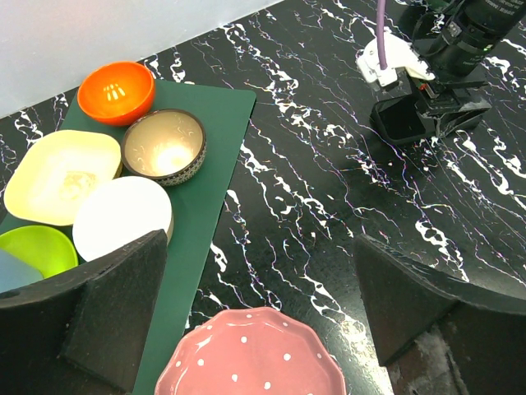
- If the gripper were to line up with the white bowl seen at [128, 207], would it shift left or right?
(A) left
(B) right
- A
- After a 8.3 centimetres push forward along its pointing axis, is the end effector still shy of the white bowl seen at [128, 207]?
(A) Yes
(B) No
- A
